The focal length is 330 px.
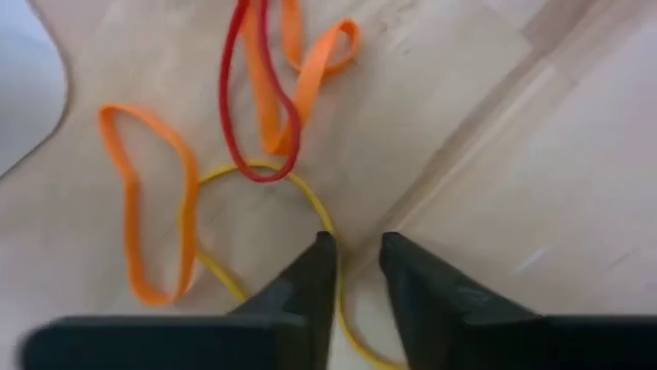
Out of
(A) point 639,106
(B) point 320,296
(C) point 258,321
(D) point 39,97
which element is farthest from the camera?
(D) point 39,97

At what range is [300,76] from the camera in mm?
96

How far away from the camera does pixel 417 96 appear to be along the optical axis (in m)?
0.098

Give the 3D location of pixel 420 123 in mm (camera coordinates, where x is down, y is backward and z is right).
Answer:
(-19, -99, 27)

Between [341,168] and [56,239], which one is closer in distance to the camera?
[341,168]

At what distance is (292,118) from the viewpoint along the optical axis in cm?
9.4

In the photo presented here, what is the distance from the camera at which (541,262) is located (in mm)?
99

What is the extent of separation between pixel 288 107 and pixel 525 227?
0.255ft

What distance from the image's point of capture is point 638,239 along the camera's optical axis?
9.4cm

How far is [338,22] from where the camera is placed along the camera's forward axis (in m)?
0.099

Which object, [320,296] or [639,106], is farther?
[639,106]

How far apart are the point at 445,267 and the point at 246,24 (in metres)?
0.090

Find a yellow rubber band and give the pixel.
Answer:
(262, 170)

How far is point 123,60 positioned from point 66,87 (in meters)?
0.025

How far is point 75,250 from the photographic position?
0.410 feet

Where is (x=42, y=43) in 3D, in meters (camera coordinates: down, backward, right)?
(-0.048, -0.110, -0.097)

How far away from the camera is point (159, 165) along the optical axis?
114 mm

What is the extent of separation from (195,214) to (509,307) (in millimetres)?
97
